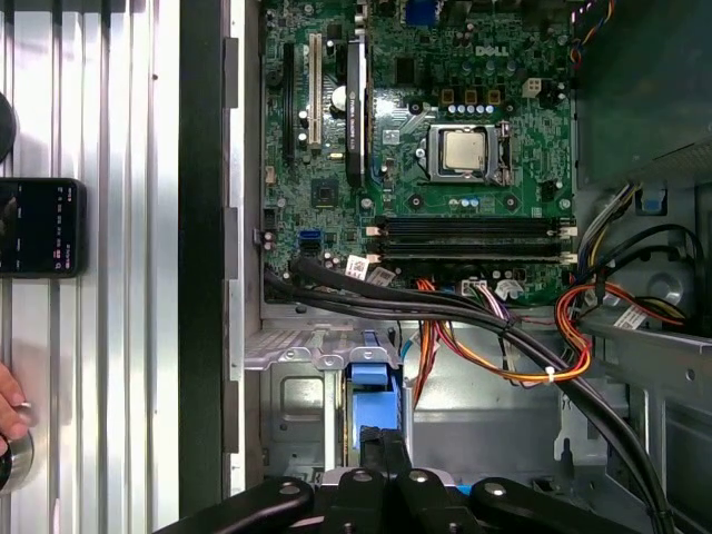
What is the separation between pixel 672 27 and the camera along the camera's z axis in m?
0.249

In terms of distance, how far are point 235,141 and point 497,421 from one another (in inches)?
11.70

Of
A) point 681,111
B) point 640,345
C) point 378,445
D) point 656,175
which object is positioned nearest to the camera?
point 378,445

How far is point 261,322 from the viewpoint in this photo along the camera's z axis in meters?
0.350

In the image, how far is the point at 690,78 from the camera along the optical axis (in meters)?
0.236

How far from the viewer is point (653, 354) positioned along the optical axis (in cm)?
25.4

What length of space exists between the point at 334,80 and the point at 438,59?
3.34 inches

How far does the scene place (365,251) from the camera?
0.343m

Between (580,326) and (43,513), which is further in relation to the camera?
(43,513)

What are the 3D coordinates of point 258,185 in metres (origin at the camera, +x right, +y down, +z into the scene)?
(-0.076, -0.068, 0.342)

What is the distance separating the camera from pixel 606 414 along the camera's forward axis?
24.8 centimetres

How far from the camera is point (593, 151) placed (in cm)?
33.3

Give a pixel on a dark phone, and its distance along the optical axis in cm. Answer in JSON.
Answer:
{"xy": [43, 226], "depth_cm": 34.5}

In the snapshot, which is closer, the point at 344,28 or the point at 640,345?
the point at 640,345

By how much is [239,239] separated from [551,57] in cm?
30.1

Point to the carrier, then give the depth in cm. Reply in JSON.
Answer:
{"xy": [373, 373], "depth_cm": 19.7}

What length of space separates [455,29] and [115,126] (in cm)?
28.8

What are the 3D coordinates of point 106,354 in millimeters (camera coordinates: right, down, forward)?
(-206, 67, 359)

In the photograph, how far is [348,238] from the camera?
13.47 inches
